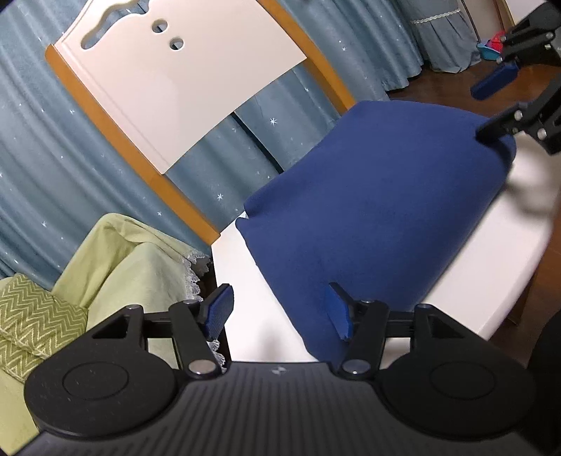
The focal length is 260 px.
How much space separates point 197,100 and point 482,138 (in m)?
0.369

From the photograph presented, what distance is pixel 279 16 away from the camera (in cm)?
36.5

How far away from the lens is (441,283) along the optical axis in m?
0.165

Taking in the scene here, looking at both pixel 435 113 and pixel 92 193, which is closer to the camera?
pixel 435 113

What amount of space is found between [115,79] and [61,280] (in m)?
0.799

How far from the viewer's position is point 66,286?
27.64 inches

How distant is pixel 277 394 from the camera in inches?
2.06

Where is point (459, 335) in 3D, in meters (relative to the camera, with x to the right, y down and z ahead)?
(0.060, 0.036, 0.068)

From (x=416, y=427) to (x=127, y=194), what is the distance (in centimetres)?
107.9

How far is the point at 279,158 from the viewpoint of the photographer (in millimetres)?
1162

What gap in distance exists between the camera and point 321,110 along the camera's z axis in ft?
3.877

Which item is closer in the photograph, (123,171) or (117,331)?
(117,331)

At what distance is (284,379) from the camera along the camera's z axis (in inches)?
2.28

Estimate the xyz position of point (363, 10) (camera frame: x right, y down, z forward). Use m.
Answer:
(0.451, -1.202, 1.017)

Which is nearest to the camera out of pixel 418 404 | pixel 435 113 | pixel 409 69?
pixel 418 404

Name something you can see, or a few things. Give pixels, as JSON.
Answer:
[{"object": "blue cloth", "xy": [368, 218]}]

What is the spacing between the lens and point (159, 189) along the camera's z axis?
35.0 cm

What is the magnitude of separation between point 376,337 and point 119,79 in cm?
42.7
